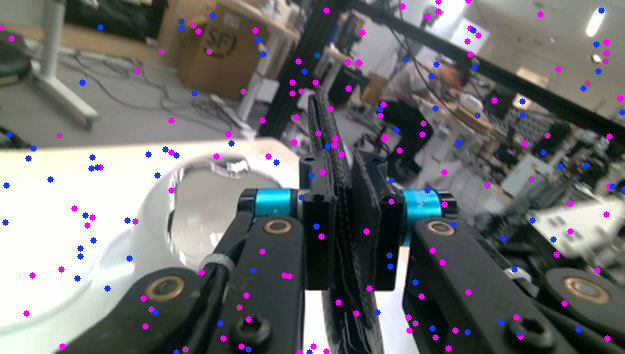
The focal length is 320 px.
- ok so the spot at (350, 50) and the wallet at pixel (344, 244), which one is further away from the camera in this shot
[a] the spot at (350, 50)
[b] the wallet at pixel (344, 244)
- a
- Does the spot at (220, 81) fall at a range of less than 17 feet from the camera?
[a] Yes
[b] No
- a
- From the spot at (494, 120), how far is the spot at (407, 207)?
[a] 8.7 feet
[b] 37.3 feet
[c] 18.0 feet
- a
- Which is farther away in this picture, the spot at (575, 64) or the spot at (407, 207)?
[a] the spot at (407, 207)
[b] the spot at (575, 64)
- b
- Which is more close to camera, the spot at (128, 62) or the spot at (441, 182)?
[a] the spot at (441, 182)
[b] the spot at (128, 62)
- b
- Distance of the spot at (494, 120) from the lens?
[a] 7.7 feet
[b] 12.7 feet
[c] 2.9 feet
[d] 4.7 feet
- a
